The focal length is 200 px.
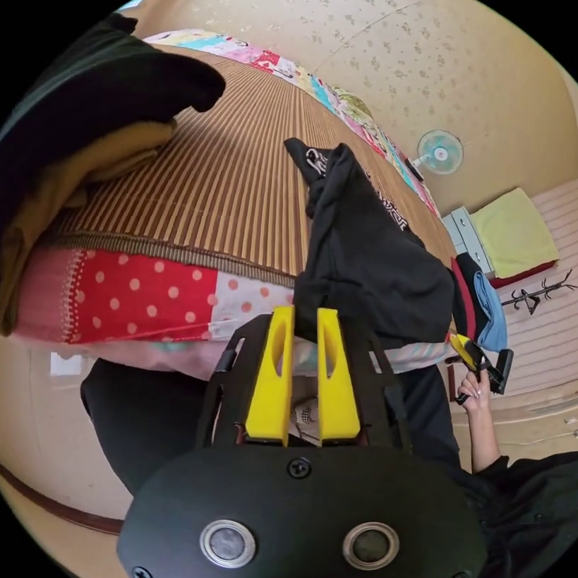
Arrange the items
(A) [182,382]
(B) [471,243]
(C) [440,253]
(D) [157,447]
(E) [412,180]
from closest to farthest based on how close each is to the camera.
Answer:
(D) [157,447], (A) [182,382], (C) [440,253], (E) [412,180], (B) [471,243]

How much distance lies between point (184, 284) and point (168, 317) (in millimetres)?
31

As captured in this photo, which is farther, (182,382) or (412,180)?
(412,180)

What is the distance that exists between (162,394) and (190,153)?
27.8 centimetres

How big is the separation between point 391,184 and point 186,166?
0.828 m

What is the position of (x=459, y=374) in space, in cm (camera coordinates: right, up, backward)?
(241.4, -115.6, -198.6)

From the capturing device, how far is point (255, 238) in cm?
20.8

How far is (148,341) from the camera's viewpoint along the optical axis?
0.145m

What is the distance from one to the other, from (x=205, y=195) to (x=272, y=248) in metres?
0.094

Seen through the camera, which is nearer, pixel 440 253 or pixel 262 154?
pixel 262 154

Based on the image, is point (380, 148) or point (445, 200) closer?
point (380, 148)

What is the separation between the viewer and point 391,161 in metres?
1.000

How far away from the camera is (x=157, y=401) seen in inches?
6.14

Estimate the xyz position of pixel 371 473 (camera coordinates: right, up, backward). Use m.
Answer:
(0.022, -0.050, -0.036)

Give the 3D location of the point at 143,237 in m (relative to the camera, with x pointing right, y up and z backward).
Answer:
(-0.124, 0.047, -0.143)

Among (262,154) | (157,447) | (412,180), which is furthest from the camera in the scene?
(412,180)

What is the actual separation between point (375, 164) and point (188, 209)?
2.834 ft

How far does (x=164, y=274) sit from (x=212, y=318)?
2.20 inches

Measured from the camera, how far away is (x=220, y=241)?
7.19 inches

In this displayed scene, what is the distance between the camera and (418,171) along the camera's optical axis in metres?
1.370

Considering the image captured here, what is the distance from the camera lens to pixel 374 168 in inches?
26.67

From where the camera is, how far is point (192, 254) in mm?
163

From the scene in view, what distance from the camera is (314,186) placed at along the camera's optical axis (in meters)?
0.280
